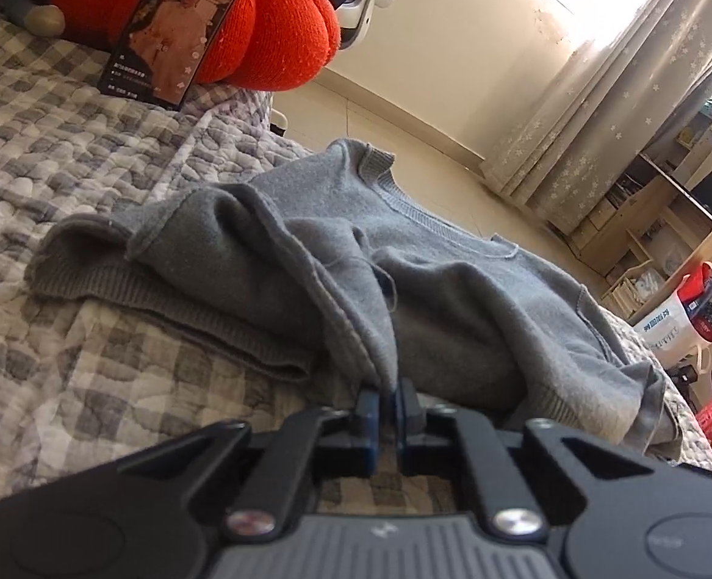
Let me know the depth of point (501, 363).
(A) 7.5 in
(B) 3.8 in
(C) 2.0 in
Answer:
(A)
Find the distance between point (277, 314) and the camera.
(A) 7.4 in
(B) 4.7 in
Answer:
(A)
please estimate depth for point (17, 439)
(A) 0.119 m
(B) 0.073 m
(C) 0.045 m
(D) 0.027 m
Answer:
(A)
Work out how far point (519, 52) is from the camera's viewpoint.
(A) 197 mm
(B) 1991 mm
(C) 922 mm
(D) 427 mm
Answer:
(B)
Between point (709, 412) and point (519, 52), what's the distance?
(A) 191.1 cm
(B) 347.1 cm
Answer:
(A)
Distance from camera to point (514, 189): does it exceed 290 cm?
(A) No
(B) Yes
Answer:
(A)
